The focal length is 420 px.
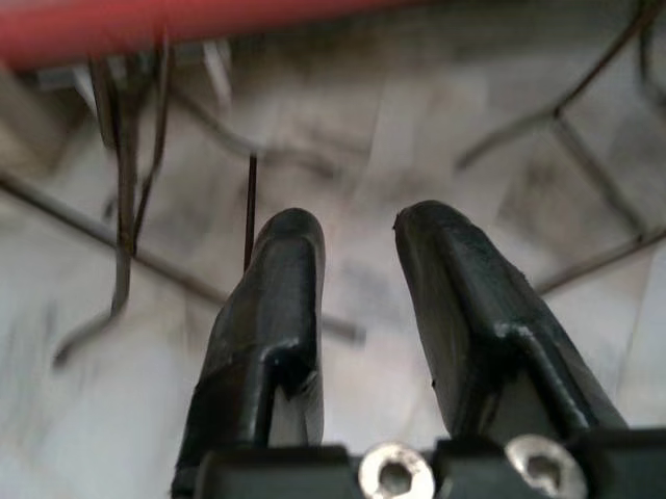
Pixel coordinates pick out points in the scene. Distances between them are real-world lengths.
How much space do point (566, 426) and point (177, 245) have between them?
88.5cm

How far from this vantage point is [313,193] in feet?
2.866

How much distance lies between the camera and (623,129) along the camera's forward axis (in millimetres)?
868

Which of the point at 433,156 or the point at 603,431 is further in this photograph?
the point at 433,156

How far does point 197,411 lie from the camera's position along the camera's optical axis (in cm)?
6.8

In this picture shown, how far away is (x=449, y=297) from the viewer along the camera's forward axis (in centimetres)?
6.8

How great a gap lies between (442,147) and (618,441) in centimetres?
88.2

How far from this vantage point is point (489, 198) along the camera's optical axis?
85.1 centimetres

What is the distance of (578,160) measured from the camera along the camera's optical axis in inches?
33.81

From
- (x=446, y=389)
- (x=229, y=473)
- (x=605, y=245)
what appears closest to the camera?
(x=229, y=473)

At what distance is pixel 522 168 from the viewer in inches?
33.93

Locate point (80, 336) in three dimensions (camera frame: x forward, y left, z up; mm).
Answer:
(847, 519, -185)

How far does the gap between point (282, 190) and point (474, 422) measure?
2.705ft

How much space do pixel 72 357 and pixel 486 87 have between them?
3.449ft

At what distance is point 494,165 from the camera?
2.845ft

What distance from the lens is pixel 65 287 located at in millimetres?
885

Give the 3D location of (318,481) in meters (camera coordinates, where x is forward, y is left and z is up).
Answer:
(0.053, 0.002, -0.030)

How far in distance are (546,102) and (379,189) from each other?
41.7 centimetres

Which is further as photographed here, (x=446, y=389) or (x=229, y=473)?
(x=446, y=389)

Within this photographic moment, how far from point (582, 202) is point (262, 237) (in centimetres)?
91.9

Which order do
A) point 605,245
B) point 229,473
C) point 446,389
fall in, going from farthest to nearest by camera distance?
point 605,245 → point 446,389 → point 229,473

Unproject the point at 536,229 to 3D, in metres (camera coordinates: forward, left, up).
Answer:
(0.830, -0.408, 0.034)
